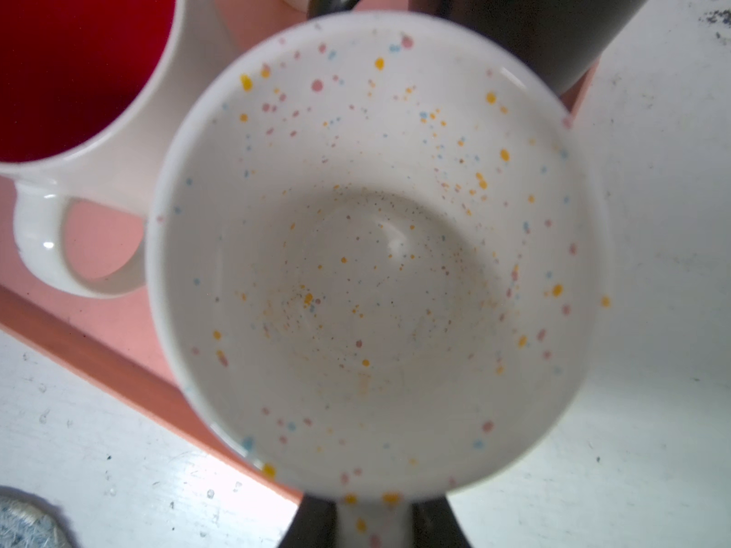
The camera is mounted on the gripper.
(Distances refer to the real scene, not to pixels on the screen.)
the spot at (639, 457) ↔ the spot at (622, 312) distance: 2.5 inches.
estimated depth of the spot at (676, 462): 5.6 inches.
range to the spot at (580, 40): 3.6 inches.
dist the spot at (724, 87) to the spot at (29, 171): 11.5 inches.
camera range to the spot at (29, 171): 3.3 inches.
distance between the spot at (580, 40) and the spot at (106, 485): 10.5 inches.
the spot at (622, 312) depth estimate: 5.9 inches.
